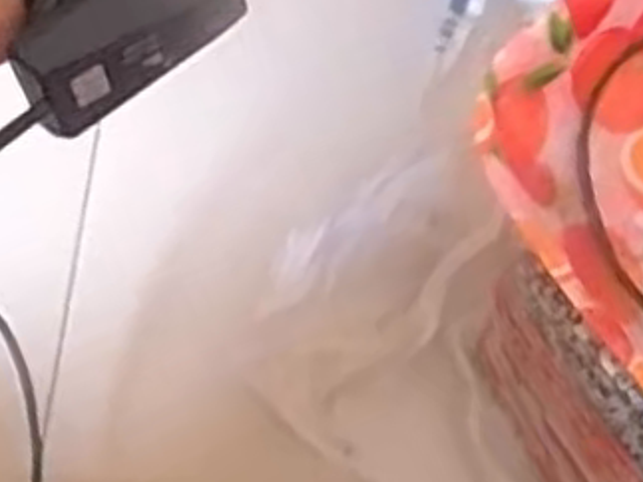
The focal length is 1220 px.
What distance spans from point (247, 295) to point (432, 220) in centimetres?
11.1

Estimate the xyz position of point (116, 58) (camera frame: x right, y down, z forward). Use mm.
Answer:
(-60, -53, 368)

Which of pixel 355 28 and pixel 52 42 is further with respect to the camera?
pixel 355 28

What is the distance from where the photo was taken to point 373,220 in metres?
0.67

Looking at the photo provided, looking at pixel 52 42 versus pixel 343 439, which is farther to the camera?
pixel 343 439

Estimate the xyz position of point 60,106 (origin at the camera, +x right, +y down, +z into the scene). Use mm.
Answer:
(-76, -39, 365)

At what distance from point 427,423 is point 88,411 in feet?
0.61

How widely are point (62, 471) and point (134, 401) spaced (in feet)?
0.17

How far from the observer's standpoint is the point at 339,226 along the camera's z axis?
67.8 centimetres

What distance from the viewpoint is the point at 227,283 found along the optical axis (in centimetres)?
68.2

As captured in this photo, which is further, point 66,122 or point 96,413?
point 96,413

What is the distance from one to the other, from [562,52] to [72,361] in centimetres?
33.4

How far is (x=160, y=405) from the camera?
665 millimetres

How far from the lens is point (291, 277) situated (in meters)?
0.68

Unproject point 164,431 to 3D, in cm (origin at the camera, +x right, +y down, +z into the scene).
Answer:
(-8.5, 10.4, 66.1)

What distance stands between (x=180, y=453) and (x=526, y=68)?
11.85 inches

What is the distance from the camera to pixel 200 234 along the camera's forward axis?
69.3 centimetres

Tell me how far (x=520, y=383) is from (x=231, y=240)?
0.21 meters

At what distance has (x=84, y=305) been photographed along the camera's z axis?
68.8 centimetres

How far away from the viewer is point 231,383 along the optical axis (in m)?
0.66

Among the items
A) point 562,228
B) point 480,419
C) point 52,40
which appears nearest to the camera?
point 52,40

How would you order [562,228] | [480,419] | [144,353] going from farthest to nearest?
[144,353] → [480,419] → [562,228]

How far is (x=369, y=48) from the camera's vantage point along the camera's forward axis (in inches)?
28.36
